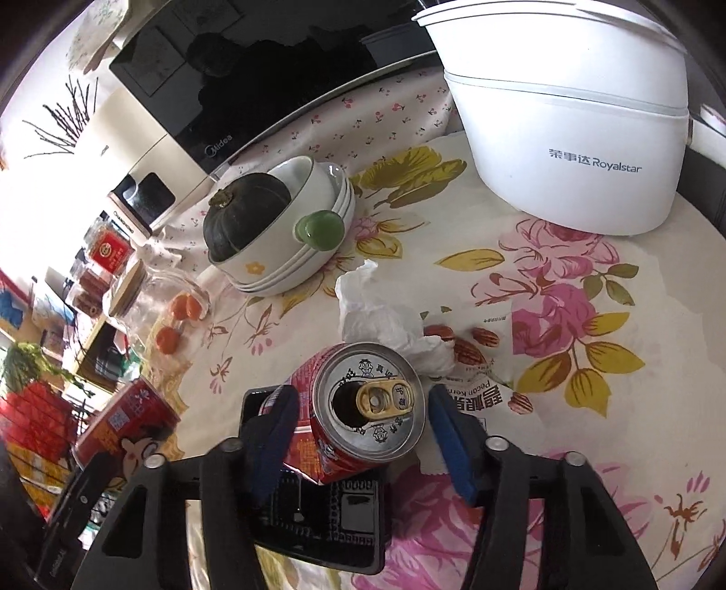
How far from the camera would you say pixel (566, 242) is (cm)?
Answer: Roughly 16.8 cm
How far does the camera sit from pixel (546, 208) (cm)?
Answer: Roughly 16.3 cm
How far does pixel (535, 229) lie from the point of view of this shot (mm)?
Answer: Roughly 185 mm
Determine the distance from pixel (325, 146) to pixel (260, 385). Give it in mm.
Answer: Roughly 293 mm
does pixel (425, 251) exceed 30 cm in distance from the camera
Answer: No
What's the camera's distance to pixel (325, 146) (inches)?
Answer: Roughly 12.1 in
